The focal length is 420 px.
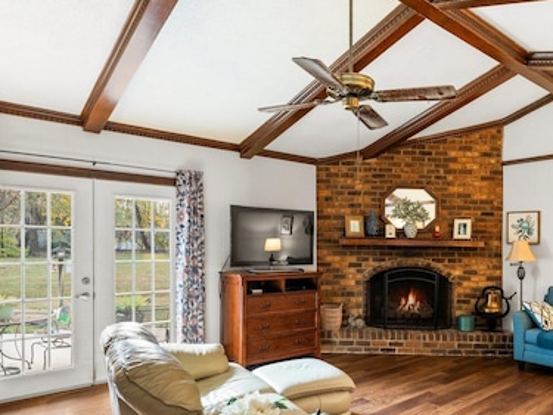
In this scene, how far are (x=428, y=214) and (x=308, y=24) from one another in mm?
3179

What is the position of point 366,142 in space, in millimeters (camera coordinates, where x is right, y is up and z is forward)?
(1145, 797, 5252)

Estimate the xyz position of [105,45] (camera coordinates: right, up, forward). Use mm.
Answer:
(-1087, 1047, 3154)

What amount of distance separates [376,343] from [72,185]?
365cm

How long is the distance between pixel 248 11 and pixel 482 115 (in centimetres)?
335

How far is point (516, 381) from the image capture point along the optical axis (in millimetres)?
3698

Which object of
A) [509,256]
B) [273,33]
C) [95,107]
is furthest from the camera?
[509,256]

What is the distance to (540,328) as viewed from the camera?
3897 millimetres

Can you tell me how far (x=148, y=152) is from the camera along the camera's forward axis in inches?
183

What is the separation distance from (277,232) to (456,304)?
2.48 m

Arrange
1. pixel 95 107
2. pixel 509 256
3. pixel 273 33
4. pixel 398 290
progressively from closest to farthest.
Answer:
pixel 273 33 < pixel 95 107 < pixel 509 256 < pixel 398 290

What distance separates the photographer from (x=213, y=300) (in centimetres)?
487

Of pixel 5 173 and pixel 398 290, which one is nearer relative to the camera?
pixel 5 173

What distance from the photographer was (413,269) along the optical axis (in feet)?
17.5

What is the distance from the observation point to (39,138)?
13.6ft

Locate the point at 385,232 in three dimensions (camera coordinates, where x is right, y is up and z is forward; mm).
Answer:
(1444, -334, 5367)

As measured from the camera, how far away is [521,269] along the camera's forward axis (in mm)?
4655

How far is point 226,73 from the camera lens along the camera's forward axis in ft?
11.8

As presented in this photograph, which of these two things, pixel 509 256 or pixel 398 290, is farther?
pixel 398 290

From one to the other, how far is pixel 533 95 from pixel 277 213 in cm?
324

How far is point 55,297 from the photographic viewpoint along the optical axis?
414 centimetres

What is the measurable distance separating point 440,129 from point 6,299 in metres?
4.84

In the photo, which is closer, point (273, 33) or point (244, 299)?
point (273, 33)
